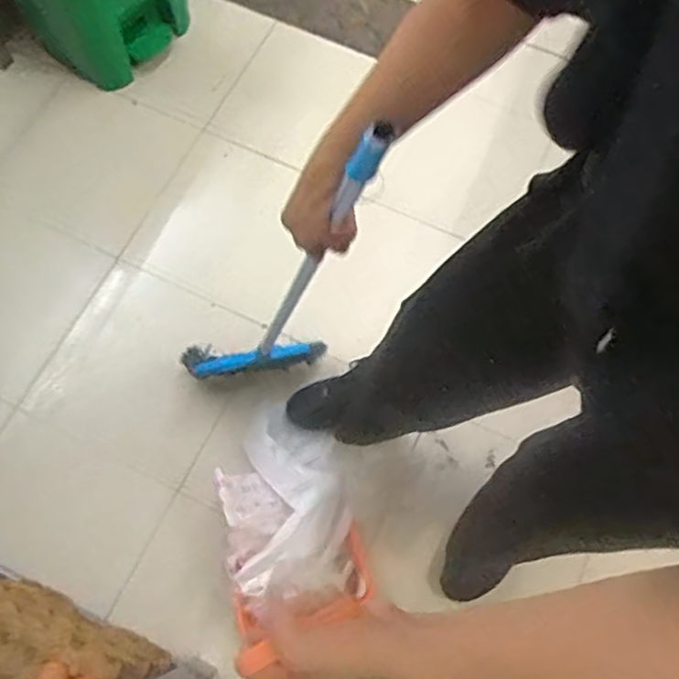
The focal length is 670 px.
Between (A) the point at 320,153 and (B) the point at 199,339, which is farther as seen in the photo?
(B) the point at 199,339

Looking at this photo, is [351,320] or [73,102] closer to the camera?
[351,320]

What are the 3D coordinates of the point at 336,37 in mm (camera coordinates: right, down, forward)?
(-8, -756, 1682)

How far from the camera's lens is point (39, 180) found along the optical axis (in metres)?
1.60

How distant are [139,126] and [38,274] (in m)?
0.45

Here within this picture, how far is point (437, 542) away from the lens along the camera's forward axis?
1283 millimetres

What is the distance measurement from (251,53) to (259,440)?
98.0 cm

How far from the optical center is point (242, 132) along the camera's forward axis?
1563mm

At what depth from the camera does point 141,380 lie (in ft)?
4.89

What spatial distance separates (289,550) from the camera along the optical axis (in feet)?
4.05

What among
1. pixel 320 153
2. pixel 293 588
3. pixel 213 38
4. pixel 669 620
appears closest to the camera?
pixel 669 620

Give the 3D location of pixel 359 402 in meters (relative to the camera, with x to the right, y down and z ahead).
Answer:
(0.037, 0.117, 1.257)

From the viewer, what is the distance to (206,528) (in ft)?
4.47

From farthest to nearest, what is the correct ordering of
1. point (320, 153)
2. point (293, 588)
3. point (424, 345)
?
point (293, 588) > point (424, 345) > point (320, 153)

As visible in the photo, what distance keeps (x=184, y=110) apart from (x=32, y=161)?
375mm

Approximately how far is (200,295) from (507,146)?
0.73 m

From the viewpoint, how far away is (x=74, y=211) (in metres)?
1.65

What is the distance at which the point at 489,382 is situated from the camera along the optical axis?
2.762 feet

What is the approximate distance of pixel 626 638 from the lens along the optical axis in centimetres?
37.1

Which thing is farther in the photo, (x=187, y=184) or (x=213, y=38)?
(x=213, y=38)

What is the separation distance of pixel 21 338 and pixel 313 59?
1.03 metres

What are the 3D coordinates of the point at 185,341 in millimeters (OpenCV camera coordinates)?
(-348, 5, 1520)

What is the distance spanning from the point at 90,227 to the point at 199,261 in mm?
359
